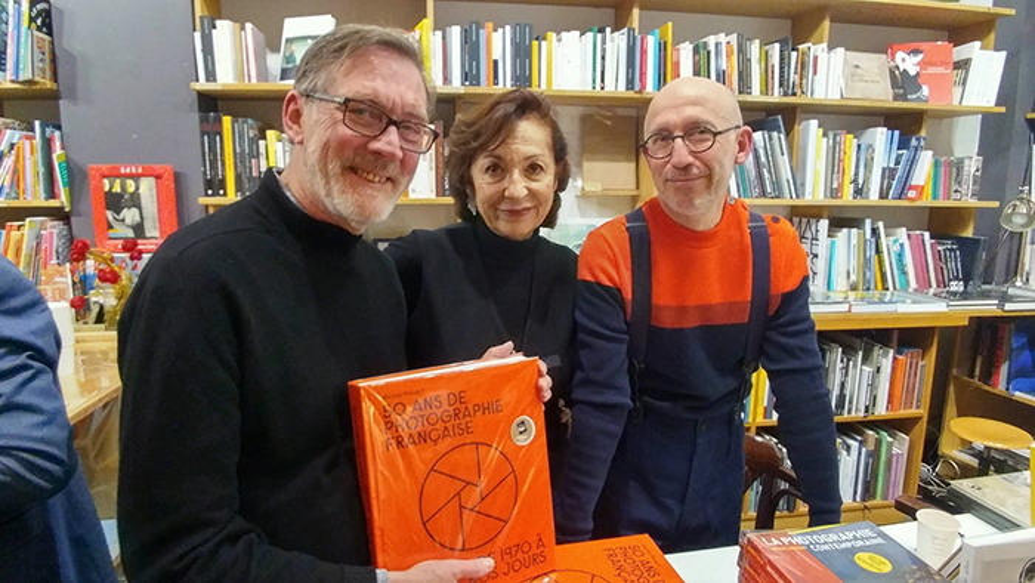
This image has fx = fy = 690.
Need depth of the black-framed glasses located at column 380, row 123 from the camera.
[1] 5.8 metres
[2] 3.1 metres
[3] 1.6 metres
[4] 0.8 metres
4

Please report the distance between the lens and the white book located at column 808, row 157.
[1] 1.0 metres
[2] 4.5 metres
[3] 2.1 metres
3

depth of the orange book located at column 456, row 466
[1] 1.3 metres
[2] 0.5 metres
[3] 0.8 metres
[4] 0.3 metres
3

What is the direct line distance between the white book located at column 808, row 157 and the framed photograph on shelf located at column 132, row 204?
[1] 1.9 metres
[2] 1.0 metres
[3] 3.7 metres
1

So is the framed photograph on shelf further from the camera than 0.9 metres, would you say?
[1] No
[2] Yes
2

